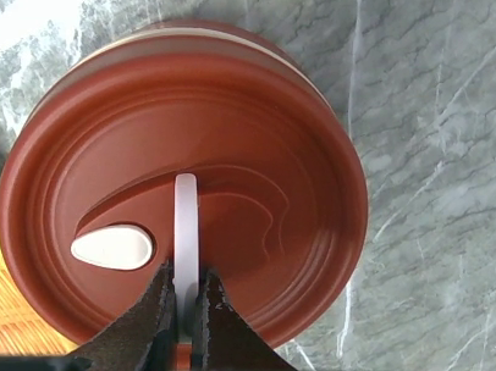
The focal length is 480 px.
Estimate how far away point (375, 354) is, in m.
0.261
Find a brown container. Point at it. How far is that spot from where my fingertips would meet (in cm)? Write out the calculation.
Where the fingertips would meet: pixel (193, 274), depth ≈ 14.9 cm
Brown container: pixel (204, 99), depth ≈ 12.7 cm
Ahead = object depth - fingertip depth = 12.7 - 14.9 = -2.2 cm
Right of the fingertips ≈ 0.4 cm
Down from the fingertips ≈ -4.9 cm
Distance = √(ahead² + right² + down²) = √((-2.2)² + 0.4² + (-4.9)²) = 5.4 cm
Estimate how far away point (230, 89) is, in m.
0.125
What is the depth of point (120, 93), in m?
0.125
